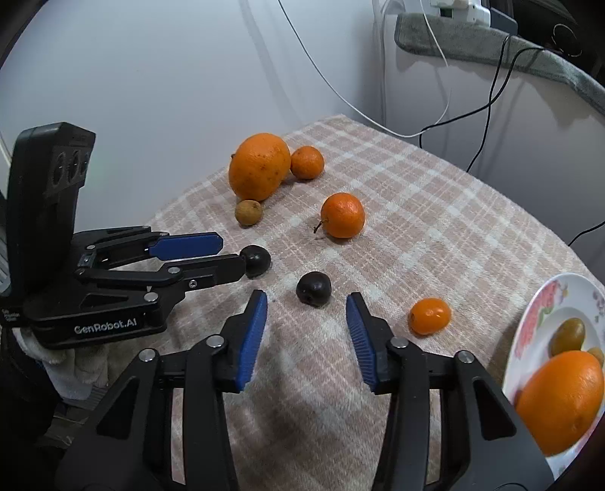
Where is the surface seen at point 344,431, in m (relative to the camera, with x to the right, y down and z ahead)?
(0.024, 0.114, 0.101)

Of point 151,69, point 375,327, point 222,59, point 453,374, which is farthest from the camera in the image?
point 222,59

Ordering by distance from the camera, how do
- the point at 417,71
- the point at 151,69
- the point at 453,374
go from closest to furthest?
the point at 453,374, the point at 151,69, the point at 417,71

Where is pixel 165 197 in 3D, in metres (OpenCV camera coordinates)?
(-0.193, -0.058, 0.280)

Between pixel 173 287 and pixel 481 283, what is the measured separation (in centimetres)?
21.1

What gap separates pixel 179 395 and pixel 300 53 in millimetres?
430

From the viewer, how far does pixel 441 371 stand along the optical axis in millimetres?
63

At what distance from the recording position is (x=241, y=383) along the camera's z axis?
0.216 feet

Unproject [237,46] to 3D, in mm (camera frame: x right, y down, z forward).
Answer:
(-87, -250, 216)

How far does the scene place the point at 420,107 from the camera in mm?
362

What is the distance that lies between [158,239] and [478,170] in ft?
1.614

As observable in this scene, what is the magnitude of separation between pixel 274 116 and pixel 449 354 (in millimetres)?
360

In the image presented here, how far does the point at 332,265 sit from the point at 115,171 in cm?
28.4

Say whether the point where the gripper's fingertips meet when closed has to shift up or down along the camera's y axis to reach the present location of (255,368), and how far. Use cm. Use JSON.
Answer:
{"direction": "down", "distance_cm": 5.0}

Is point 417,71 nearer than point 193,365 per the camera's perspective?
No

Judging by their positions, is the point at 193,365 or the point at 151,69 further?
the point at 151,69

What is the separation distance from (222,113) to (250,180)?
142mm

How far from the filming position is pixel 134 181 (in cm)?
23.8

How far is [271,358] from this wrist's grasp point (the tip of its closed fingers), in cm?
5.0

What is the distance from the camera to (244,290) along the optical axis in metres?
0.177

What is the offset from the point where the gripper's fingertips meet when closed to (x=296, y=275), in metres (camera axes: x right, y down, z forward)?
(-0.007, -0.008, 0.051)

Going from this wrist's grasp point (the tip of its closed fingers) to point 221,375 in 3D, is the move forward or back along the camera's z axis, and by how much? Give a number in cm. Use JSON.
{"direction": "back", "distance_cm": 6.5}

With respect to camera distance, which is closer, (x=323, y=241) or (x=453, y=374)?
(x=453, y=374)

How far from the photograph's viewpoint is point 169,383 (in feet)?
0.201

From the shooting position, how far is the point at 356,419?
0.105 metres

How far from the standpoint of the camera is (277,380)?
128 millimetres

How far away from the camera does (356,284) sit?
167 mm
